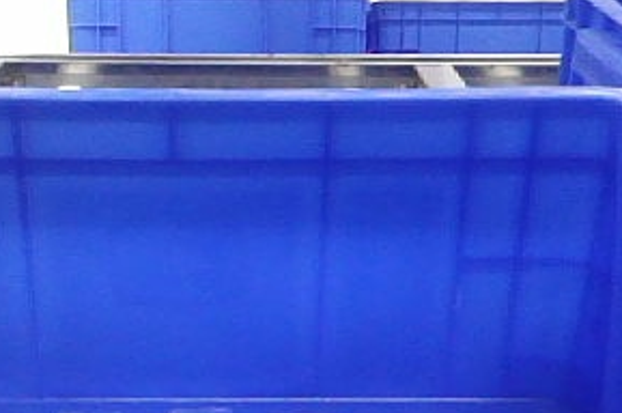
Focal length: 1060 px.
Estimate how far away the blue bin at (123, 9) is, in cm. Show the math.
True size ~ 42.6 cm
Edges: (69, 9), (366, 11)
Apparent size = sqrt((366 - 69)**2 + (11 - 9)**2) = 297 px
Distance = focal length * true size / apparent size = 1060 * 42.6 / 297 = 152.0 cm
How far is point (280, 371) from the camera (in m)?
0.526
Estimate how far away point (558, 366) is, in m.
0.528
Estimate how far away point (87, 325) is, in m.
0.514
